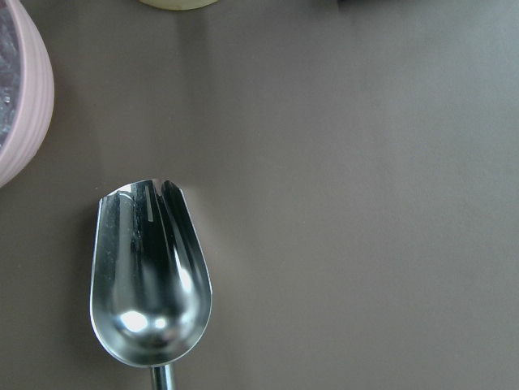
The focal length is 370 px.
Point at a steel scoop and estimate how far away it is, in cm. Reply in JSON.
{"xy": [150, 288], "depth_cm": 31.8}
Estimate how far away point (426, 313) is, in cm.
33.0
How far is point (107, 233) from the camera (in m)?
0.31
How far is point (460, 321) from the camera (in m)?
0.33
